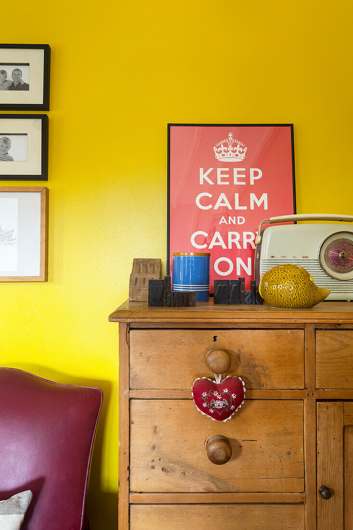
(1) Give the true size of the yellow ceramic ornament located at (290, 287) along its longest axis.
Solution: Approx. 18.1 centimeters
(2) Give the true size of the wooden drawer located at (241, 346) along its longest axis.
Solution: Approx. 43.2 centimeters
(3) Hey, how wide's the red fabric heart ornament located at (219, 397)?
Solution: Approx. 12.1 centimeters
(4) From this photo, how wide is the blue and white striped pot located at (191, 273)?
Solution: Approx. 11.4 centimeters
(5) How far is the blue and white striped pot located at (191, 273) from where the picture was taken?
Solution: Approx. 118.2 centimeters
